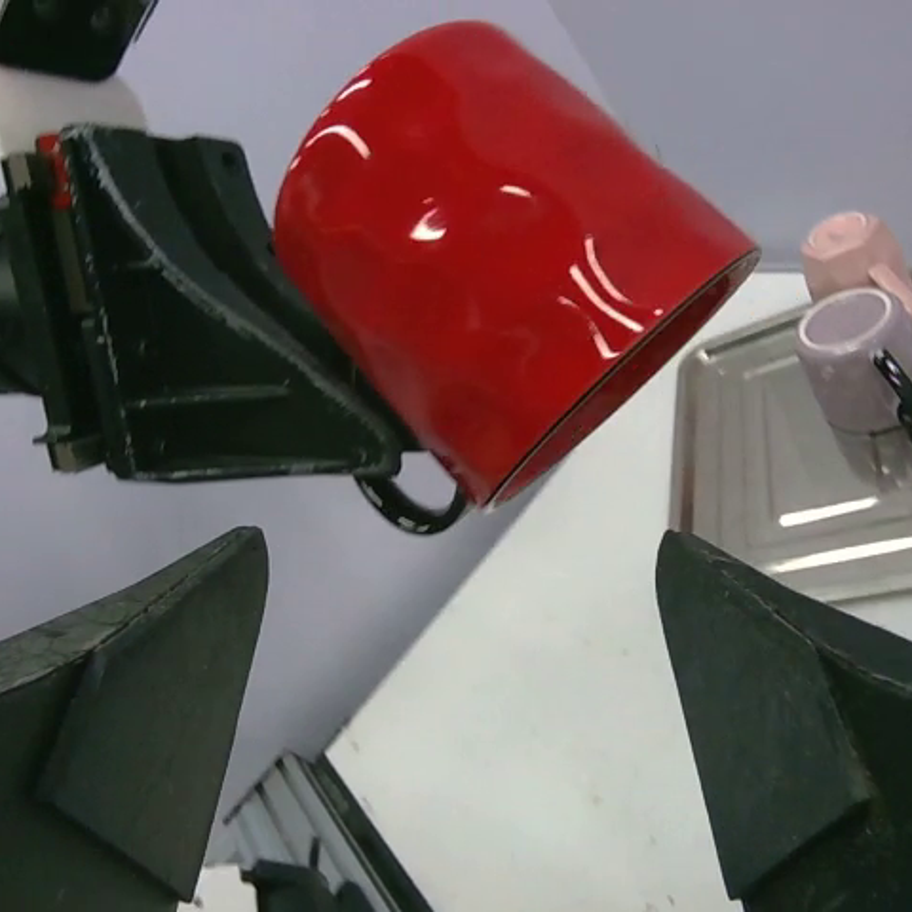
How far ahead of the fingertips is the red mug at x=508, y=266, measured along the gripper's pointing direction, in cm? 4 centimetres.
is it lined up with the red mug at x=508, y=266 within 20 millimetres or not No.
